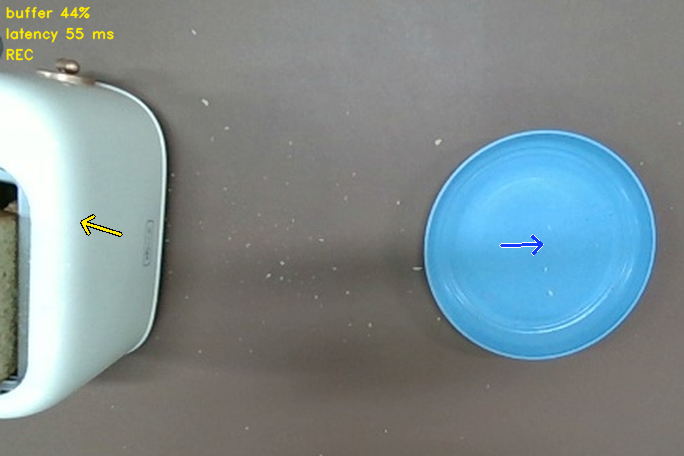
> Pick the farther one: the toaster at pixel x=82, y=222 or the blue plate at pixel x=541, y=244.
The blue plate
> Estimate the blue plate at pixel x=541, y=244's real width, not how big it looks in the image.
201 millimetres
